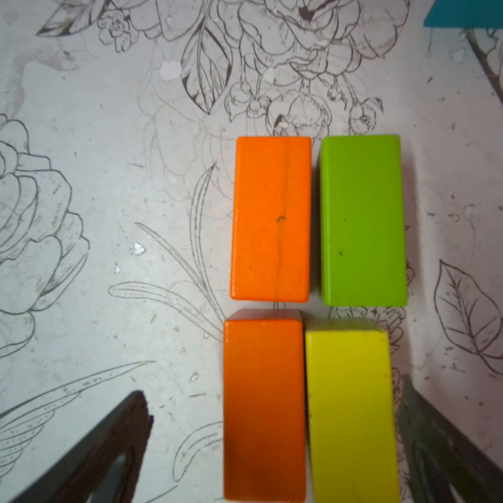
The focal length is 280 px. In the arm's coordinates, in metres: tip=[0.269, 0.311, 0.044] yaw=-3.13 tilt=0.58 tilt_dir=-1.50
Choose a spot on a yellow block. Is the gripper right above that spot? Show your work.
Yellow block: pixel (349, 385)
Spot straight below the gripper: (273, 399)
Gap right in the image: about 0.027 m
Gap up in the image: about 0.006 m
Image right, in the arm's axes = (cos(yaw), sin(yaw)) = (cos(-3.13), sin(-3.13)) = (-1.000, -0.012)
Image up, in the arm's axes = (-sin(yaw), cos(yaw)) = (0.012, -1.000)
Move = gap right * image right + gap up * image up = 0.027 * (-1.000, -0.012) + 0.006 * (0.012, -1.000) = (-0.027, -0.006) m
Target = tip + move = (0.269, 0.311) + (-0.027, -0.006) = (0.242, 0.305) m
Distance to move = sqrt((-0.027)^2 + (-0.006)^2) = 0.028 m
Lined up (within 0.02 m)? 0.028 >= 0.02, so no
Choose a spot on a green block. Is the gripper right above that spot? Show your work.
Green block: pixel (360, 161)
Spot straight below the gripper: (273, 399)
Gap right in the image: about 0.033 m
Gap up in the image: about 0.082 m
Image right, in the arm's axes = (cos(yaw), sin(yaw)) = (cos(-3.13), sin(-3.13)) = (-1.000, -0.012)
Image up, in the arm's axes = (-sin(yaw), cos(yaw)) = (0.012, -1.000)
Move = gap right * image right + gap up * image up = 0.033 * (-1.000, -0.012) + 0.082 * (0.012, -1.000) = (-0.032, -0.082) m
Target = tip + move = (0.269, 0.311) + (-0.032, -0.082) = (0.237, 0.229) m
Distance to move = sqrt((-0.032)^2 + (-0.082)^2) = 0.088 m
Lined up (within 0.02 m)? 0.088 >= 0.02, so no
